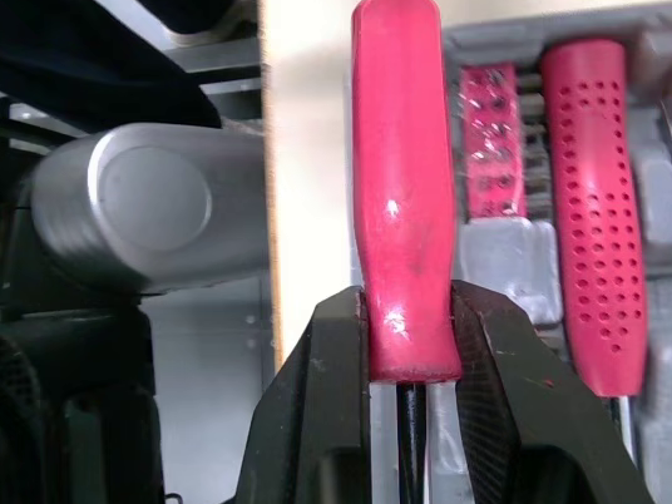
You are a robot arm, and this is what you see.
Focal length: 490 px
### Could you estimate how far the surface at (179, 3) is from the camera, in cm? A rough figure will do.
84 centimetres

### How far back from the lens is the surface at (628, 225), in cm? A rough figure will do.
13 centimetres

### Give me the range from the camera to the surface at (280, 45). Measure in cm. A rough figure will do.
18 centimetres

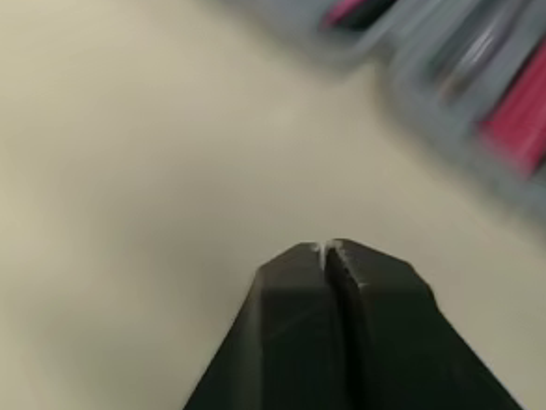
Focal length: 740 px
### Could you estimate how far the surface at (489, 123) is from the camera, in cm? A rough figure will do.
25 centimetres

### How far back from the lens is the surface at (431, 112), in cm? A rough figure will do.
24 centimetres

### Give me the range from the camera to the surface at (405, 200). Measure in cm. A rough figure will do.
24 centimetres

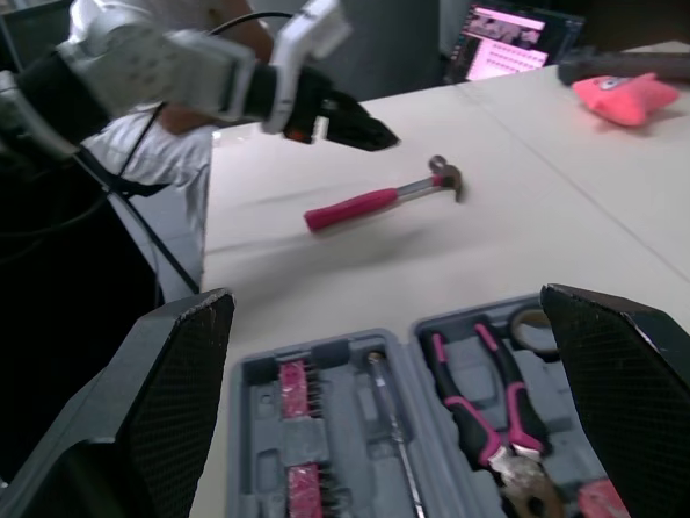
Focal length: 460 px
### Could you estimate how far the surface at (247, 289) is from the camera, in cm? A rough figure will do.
40 centimetres

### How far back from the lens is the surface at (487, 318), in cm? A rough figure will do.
33 centimetres

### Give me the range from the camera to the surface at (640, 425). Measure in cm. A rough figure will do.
7 centimetres

